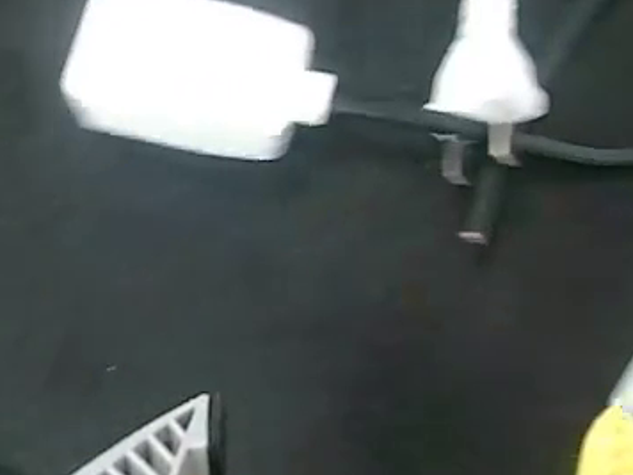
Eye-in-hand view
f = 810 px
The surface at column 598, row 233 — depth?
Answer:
19.6 centimetres.
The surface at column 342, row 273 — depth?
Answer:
19.0 centimetres.
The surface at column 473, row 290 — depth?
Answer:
19.0 centimetres.
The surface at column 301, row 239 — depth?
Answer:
19.2 centimetres.
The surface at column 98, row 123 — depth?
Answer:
18.8 centimetres.
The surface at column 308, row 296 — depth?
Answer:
18.8 centimetres.
